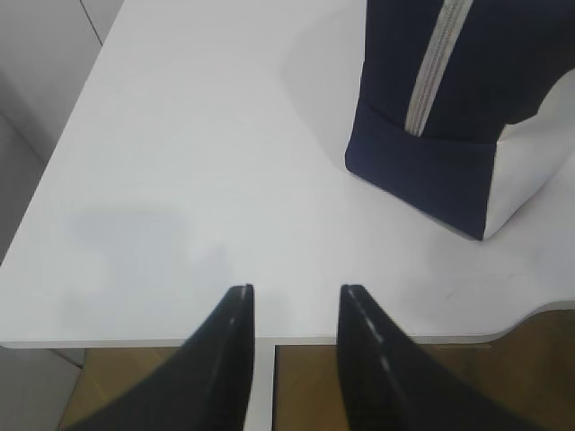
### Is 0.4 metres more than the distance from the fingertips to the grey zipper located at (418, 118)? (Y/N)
Y.

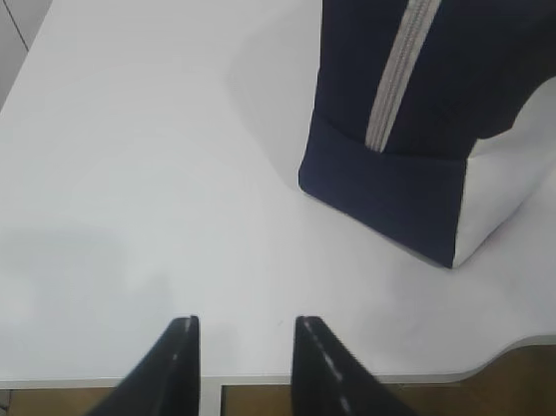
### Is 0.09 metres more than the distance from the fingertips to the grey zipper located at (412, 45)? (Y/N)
N.

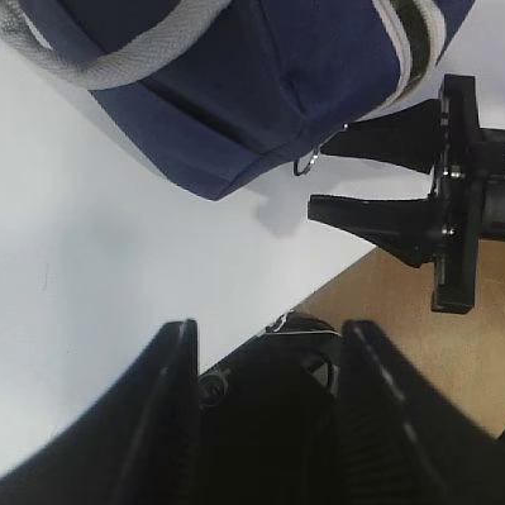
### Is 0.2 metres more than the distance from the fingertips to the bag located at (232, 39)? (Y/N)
Y.

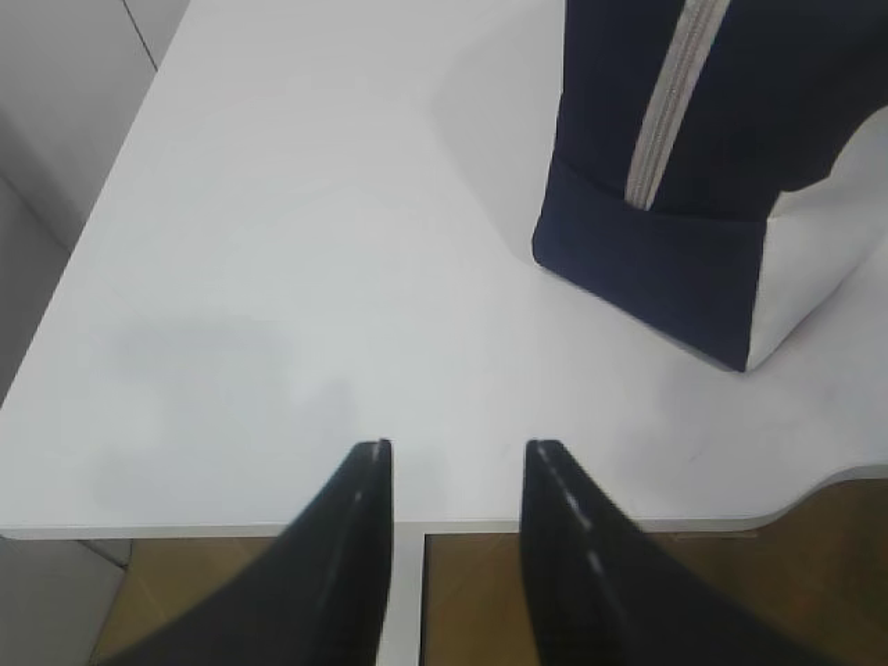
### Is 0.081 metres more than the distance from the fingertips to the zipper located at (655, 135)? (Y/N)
N.

